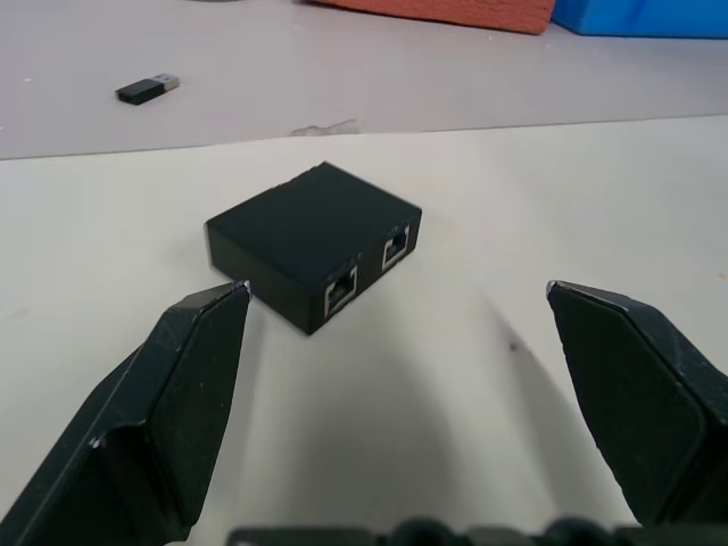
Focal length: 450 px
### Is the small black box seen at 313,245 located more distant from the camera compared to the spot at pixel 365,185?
no

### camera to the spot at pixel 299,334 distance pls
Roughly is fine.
approx. 124 millimeters

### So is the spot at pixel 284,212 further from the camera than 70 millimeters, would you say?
yes

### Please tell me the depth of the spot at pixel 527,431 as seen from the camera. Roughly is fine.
approx. 106 millimeters

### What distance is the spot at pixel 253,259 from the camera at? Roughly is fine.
approx. 125 millimeters

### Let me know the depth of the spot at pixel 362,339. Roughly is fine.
approx. 124 millimeters

